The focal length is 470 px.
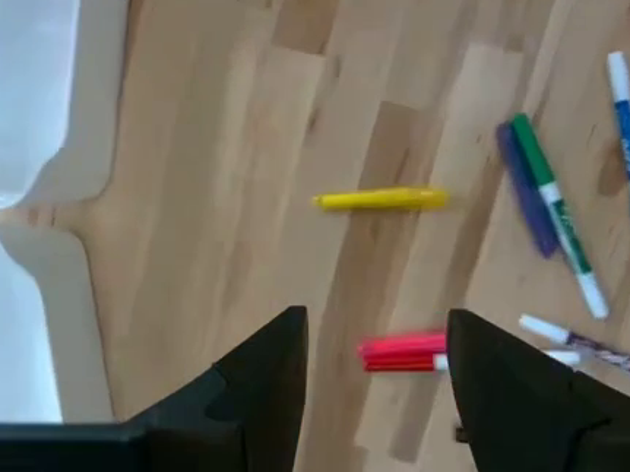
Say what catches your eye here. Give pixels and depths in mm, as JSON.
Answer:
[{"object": "pink marker", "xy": [407, 342], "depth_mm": 304}]

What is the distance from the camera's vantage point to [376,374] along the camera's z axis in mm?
315

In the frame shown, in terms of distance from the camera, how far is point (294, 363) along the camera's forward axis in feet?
0.269

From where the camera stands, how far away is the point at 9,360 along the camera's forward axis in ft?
1.205

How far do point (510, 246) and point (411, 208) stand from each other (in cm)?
6.8

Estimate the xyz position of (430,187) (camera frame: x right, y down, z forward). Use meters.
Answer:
(0.075, -0.031, 0.305)

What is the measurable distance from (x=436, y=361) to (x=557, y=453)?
0.818 feet

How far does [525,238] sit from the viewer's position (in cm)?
29.5

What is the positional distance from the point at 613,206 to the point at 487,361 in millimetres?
259

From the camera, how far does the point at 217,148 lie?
33.2 cm

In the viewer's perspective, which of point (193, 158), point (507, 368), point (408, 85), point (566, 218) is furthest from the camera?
point (193, 158)

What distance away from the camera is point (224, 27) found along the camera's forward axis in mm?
329

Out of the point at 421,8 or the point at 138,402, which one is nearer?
the point at 421,8

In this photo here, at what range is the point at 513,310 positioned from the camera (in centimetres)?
29.7

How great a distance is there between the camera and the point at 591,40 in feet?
0.936

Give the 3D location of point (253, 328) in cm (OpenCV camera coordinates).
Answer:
(-4.2, 6.4, 33.1)

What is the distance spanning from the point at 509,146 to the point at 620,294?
4.59 inches

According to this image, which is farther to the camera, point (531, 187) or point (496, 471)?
point (531, 187)
